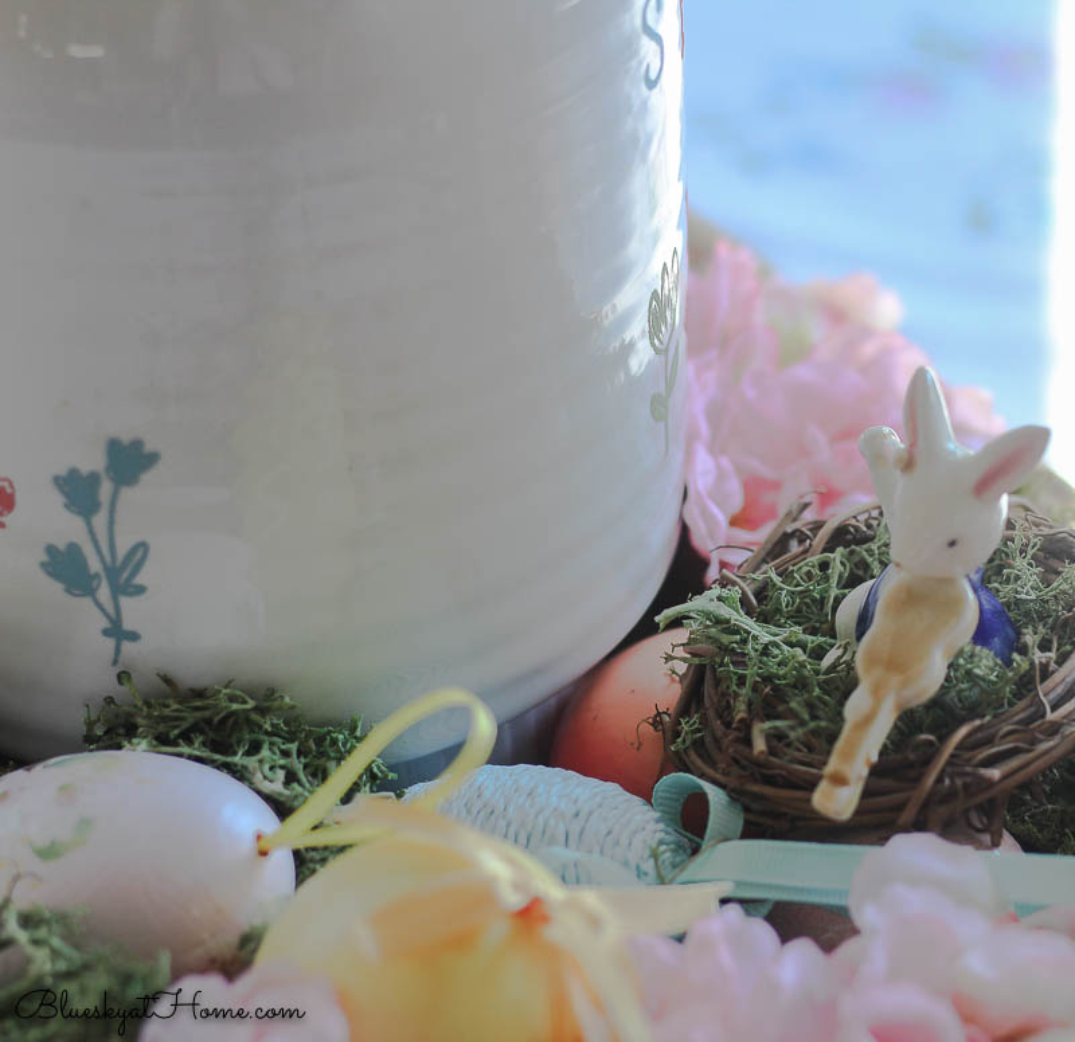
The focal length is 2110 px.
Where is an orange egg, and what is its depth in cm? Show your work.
Position in the image: (621, 717)
Edges: (593, 776), (667, 630)
Size in pixels = sqrt((667 - 593)^2 + (776 - 630)^2) = 164 px
Physical size: about 3.0 cm
Distance = focal length * physical size / size in pixels = 2110 * 3.0 / 164 = 38.6 cm
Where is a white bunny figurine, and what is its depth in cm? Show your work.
Position in the image: (918, 574)
Edges: (841, 819), (930, 372)
Size in pixels = sqrt((930 - 841)^2 + (819 - 372)^2) = 456 px
Physical size: about 6.6 cm
Distance = focal length * physical size / size in pixels = 2110 * 6.6 / 456 = 30.5 cm
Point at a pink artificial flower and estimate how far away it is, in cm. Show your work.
Position in the image: (792, 396)
Edges: (698, 547), (870, 275)
Size in pixels = sqrt((870 - 698)^2 + (547 - 275)^2) = 322 px
Physical size: about 6.8 cm
Distance = focal length * physical size / size in pixels = 2110 * 6.8 / 322 = 44.6 cm
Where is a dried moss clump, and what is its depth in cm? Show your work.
Position in the image: (238, 744)
Edges: (88, 709), (389, 779)
Size in pixels = sqrt((389 - 88)^2 + (779 - 709)^2) = 309 px
Physical size: about 5.1 cm
Distance = focal length * physical size / size in pixels = 2110 * 5.1 / 309 = 34.8 cm
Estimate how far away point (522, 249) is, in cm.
33.2
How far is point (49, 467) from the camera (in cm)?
33.2
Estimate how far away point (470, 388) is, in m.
0.34
